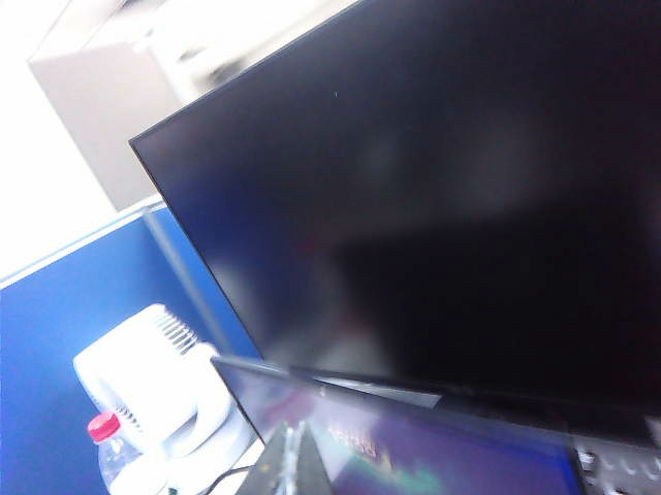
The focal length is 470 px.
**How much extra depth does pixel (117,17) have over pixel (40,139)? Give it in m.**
0.338 m

